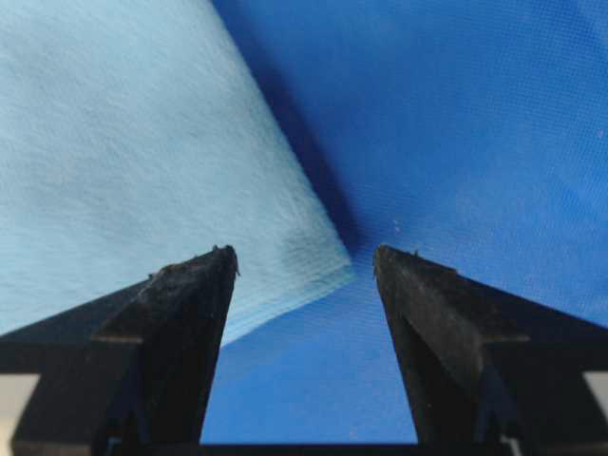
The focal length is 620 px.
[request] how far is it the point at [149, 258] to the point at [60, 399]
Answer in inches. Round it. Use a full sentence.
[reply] The real-world distance between the point at [149, 258] and the point at [60, 399] is approximately 5 inches.
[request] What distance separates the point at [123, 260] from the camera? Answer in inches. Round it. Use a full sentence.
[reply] From where the picture was taken, the point at [123, 260] is about 8 inches away.
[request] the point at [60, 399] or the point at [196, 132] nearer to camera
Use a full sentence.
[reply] Measured from the camera, the closer of the point at [60, 399] and the point at [196, 132] is the point at [60, 399].
